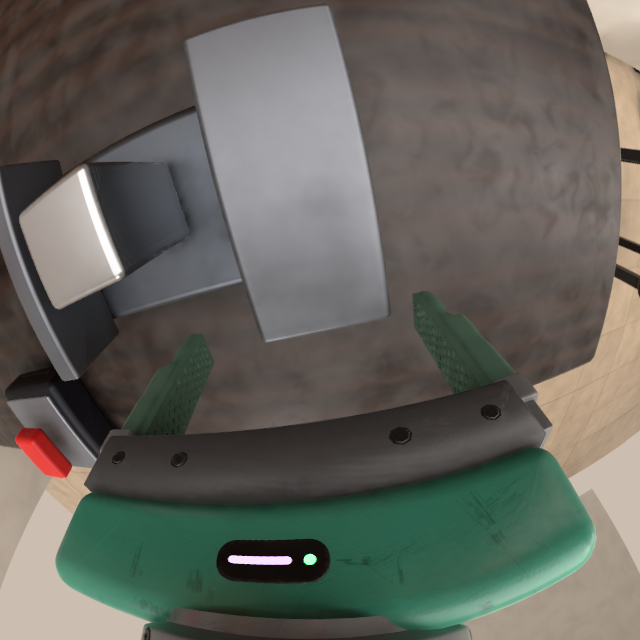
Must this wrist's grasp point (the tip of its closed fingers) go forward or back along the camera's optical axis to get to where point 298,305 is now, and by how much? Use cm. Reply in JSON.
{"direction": "back", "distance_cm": 2.8}

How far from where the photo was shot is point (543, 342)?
255 millimetres

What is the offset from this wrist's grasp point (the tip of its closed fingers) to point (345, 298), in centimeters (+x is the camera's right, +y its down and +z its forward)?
(1.7, -1.4, -2.8)

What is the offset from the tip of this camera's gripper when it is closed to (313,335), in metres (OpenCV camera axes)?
(0.001, 0.007, 0.083)

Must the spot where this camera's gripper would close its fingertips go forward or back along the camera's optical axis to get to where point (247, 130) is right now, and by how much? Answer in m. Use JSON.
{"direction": "back", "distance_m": 0.061}

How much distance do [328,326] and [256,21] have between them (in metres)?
0.132

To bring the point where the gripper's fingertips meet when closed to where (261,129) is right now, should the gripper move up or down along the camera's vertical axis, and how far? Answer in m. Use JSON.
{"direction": "up", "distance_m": 0.074}

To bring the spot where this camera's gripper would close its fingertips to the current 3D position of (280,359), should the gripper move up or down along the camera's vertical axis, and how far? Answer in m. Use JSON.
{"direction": "down", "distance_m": 0.027}

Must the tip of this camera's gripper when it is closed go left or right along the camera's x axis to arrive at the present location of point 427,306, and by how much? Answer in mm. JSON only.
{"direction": "right", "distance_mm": 55}

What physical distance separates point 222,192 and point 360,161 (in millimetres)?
53

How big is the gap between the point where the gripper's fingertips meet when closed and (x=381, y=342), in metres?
0.107

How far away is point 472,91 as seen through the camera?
15.1cm

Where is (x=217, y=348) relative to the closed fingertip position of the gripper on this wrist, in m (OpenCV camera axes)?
(-0.078, 0.018, 0.085)

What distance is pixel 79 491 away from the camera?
175.4 cm

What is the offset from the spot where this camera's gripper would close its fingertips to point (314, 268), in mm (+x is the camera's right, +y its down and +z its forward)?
(4, -26, -35)

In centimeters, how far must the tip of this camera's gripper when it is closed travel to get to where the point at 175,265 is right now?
9.7

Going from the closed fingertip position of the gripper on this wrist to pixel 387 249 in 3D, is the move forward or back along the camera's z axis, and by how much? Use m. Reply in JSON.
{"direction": "forward", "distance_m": 0.054}

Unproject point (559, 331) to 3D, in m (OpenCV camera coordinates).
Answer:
(0.258, 0.012, 0.250)

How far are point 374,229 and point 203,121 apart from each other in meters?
0.079

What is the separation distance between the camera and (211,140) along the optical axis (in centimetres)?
9.2
